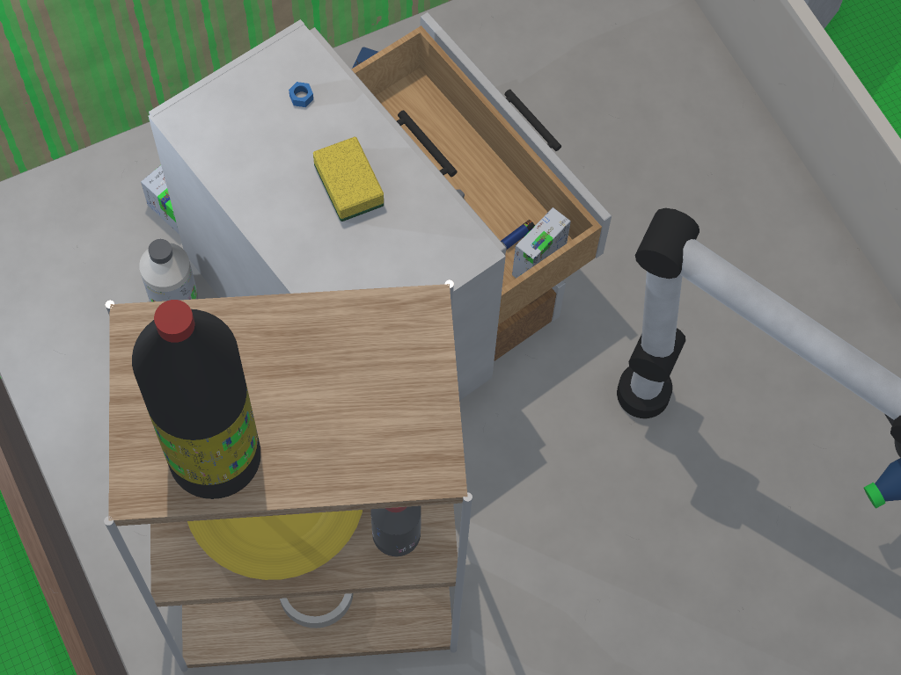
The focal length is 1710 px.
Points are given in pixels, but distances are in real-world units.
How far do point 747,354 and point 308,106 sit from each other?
702 mm

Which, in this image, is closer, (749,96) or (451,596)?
(451,596)

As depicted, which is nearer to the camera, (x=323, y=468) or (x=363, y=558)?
(x=323, y=468)

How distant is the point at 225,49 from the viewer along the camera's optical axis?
9.426 feet

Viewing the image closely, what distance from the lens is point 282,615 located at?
214.2 centimetres

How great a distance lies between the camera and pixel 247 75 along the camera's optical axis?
2.07 meters

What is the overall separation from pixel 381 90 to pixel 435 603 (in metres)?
0.70

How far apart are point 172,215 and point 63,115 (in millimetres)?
585

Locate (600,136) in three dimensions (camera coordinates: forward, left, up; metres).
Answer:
(2.459, -0.216, 0.289)

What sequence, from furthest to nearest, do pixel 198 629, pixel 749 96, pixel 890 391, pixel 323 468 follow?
1. pixel 749 96
2. pixel 198 629
3. pixel 890 391
4. pixel 323 468

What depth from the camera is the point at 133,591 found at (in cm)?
216.8

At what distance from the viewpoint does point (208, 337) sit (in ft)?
4.52

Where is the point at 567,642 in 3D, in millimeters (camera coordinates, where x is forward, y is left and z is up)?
(2153, -148, -384)

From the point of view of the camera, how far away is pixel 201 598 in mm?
1857

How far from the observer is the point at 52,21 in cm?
259.9

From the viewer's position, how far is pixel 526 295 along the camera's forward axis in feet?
7.14

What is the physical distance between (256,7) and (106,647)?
1060mm

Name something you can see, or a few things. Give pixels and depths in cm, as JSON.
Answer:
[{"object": "nut", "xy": [301, 89], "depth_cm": 205.3}, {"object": "bottle", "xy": [396, 529], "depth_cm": 179.8}]
